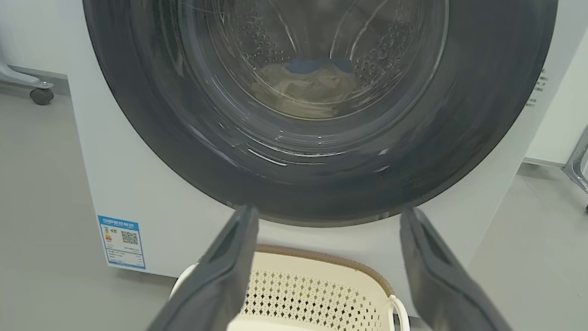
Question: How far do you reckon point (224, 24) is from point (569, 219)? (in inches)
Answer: 43.2

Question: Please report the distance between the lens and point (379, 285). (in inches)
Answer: 21.4

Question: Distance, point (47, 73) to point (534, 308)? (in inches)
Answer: 61.4

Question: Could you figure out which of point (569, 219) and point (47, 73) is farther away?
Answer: point (47, 73)

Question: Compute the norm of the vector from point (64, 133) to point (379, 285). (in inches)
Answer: 39.5

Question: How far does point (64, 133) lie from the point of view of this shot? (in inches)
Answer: 43.5

